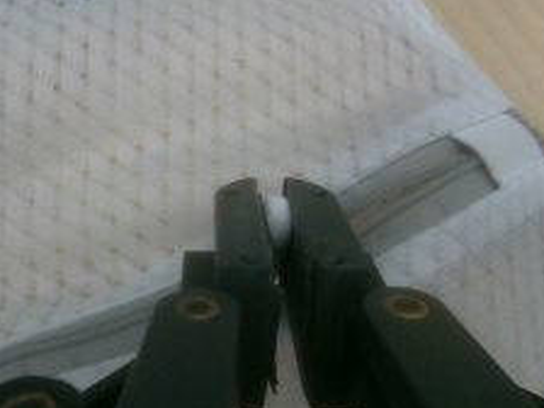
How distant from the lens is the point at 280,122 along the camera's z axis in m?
0.15

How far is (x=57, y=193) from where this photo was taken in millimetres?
132

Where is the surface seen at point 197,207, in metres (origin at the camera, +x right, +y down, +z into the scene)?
(-0.020, 0.001, 0.137)

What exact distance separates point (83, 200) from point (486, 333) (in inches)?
3.98

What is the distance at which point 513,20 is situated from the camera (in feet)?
0.55

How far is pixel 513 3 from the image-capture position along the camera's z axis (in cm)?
16.9

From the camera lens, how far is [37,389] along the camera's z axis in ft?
0.19

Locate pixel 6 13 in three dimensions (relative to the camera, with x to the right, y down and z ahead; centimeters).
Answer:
(-7.4, -5.3, 13.8)

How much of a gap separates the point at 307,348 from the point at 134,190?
0.246 feet

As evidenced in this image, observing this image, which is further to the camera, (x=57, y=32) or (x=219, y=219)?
(x=57, y=32)

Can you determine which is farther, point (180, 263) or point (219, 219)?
point (180, 263)

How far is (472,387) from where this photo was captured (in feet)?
0.19

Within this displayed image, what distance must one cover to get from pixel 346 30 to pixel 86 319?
10.8 cm

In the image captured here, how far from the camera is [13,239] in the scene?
0.13 meters

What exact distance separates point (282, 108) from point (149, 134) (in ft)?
0.12

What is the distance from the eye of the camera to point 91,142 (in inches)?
5.37

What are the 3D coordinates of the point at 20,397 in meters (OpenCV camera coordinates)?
(-0.028, 0.021, 0.056)

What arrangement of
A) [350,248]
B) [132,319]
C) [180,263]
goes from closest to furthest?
[350,248]
[132,319]
[180,263]

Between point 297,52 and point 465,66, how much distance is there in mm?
49

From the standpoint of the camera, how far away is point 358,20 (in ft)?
0.52

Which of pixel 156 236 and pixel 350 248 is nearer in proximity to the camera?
pixel 350 248

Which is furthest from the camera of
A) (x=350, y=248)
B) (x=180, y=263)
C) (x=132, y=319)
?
(x=180, y=263)
